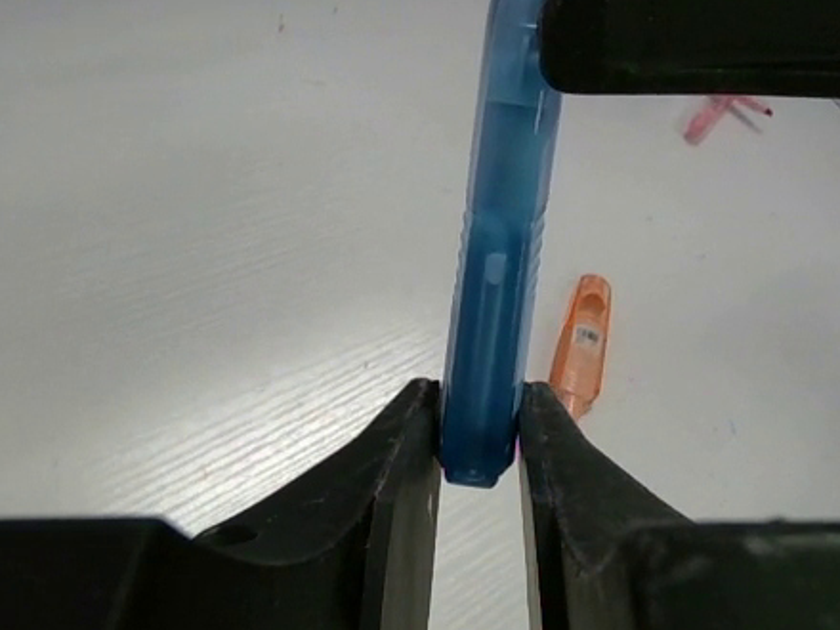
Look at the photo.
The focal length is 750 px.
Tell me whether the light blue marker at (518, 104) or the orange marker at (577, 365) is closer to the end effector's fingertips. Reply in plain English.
The closer one is the light blue marker.
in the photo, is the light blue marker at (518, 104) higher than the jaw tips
Yes.
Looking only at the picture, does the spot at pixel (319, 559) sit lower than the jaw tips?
Yes.
